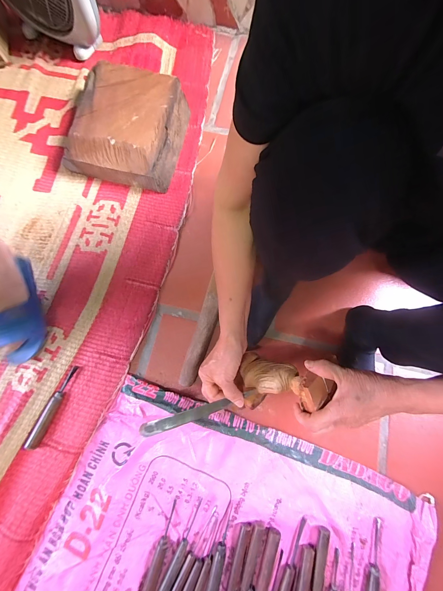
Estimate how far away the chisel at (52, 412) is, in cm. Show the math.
Edge pixels: (75, 366), (28, 450)
Actual size ≈ 19.3 cm
Size in pixels = √((75 − 28)² + (450 − 366)²) = 96 px
Focal length ≈ 250 px
Depth = focal length × actual size ÷ size in pixels = 250 × 19.3 ÷ 96 = 50.3 cm
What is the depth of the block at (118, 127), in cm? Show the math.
Edge pixels: (142, 69), (112, 182)
Actual size ≈ 30.1 cm
Size in pixels = √((142 − 112)² + (182 − 69)²) = 117 px
Depth = focal length × actual size ÷ size in pixels = 250 × 30.1 ÷ 117 = 64.3 cm
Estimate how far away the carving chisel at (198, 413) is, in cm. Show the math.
Edge pixels: (139, 432), (255, 395)
Actual size ≈ 20.0 cm
Size in pixels = √((255 − 139)² + (432 − 395)²) = 122 px
Depth = focal length × actual size ÷ size in pixels = 250 × 20.0 ÷ 122 = 41.0 cm
